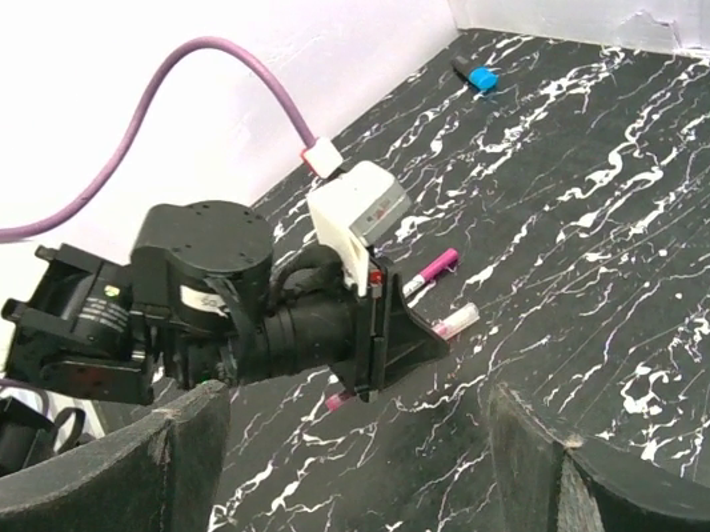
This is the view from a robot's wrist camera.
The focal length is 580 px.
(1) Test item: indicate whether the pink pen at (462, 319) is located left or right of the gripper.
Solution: Right.
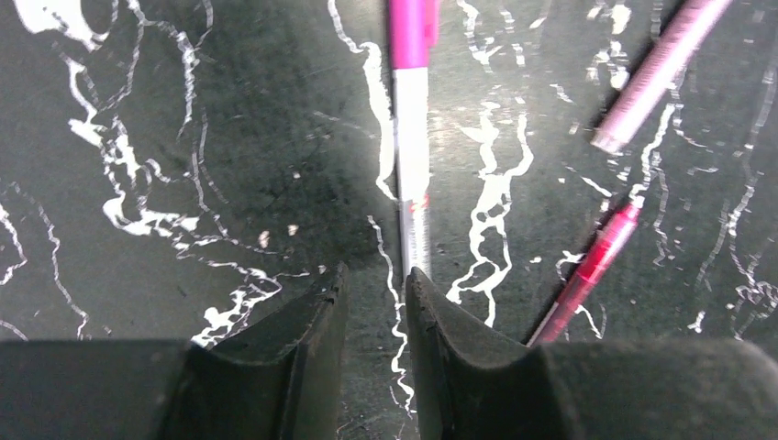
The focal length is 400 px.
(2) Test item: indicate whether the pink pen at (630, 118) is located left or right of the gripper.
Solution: Right.
